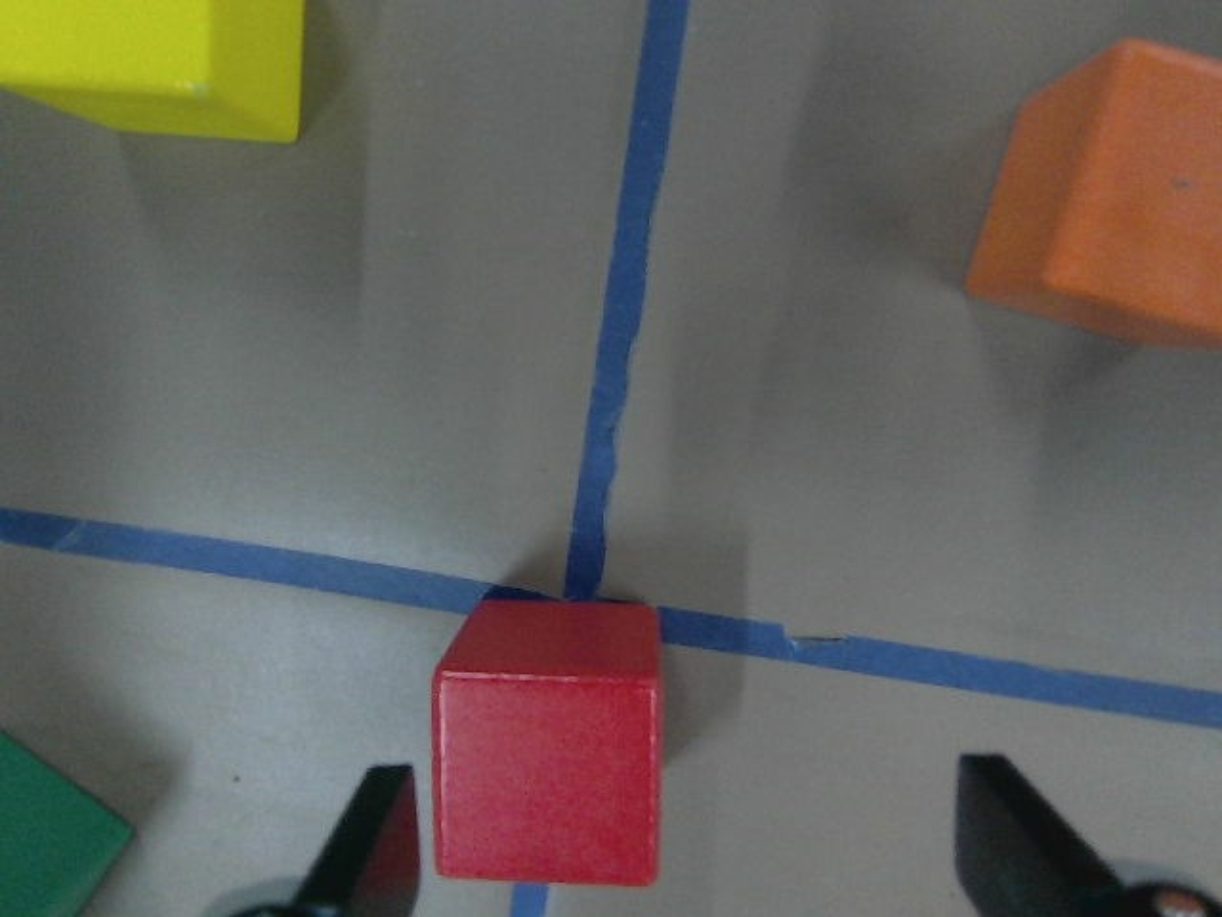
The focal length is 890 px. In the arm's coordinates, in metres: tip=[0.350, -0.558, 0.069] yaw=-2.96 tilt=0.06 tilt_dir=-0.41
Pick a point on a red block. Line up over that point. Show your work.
Red block: pixel (545, 686)
Where the gripper would land: (673, 652)
Offset right in the image ≈ -0.028 m
Offset up in the image ≈ 0.008 m (measured parallel to the ground, though from here the point appears below the landing spot)
Image right, in the arm's axes = (cos(yaw), sin(yaw)) = (cos(-2.96), sin(-2.96)) = (-0.984, -0.181)
Image up, in the arm's axes = (-sin(yaw), cos(yaw)) = (0.181, -0.984)
Move = offset right × image right + offset up × image up = -0.028 × (-0.984, -0.181) + 0.008 × (0.181, -0.984) = (0.029, -0.003) m
New position = tip + move = (0.350, -0.558) + (0.029, -0.003) = (0.379, -0.561) m
Length of the move = √(0.029² + (-0.003)²) = 0.029 m
Lined up to begin with (within 0.02 m)? 0.029 ≥ 0.02, so no
